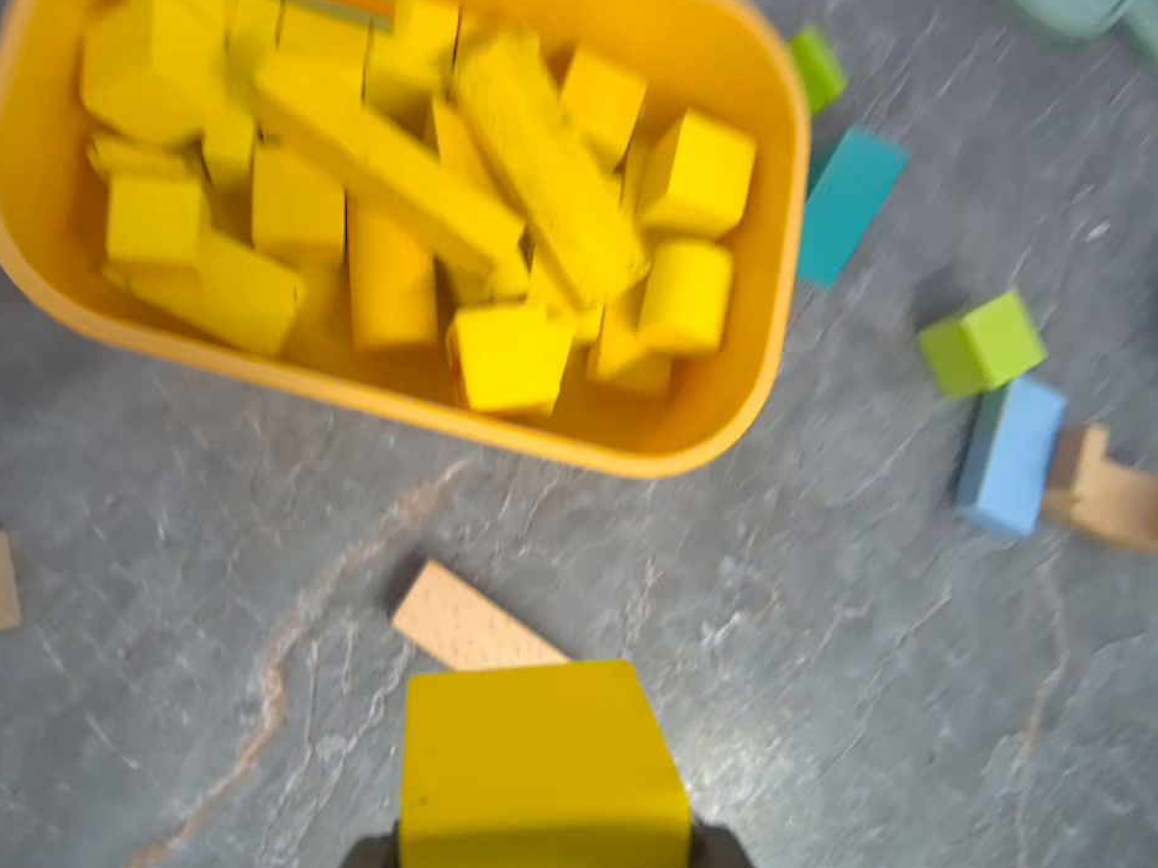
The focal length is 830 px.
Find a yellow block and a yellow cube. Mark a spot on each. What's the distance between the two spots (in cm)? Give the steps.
Yellow block: at (546, 804), depth ~ 8.1 cm
Yellow cube: at (299, 201), depth ~ 27.5 cm
Difference in the image plane ~ 12.6 cm
Depth difference = 27.5 - 8.1 = 19.4 cm
Straight-line distance = sqrt(difference in the image plane**2 + depth difference**2) = sqrt(12.6**2 + 19.4**2) = 23.1 cm
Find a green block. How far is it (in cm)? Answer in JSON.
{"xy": [982, 346], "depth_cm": 33.4}
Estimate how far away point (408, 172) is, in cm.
27.6
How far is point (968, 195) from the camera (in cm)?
38.0
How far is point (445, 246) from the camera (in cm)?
28.6
